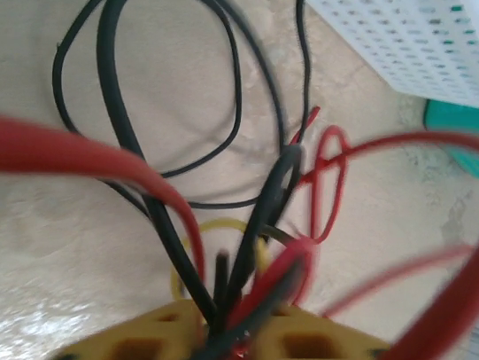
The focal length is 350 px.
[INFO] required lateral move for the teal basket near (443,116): right
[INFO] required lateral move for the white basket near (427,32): right
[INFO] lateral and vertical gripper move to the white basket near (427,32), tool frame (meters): 0.110 to the right, 0.065 up
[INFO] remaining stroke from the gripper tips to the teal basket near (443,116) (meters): 0.268
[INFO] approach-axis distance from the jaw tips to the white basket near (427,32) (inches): 5.1
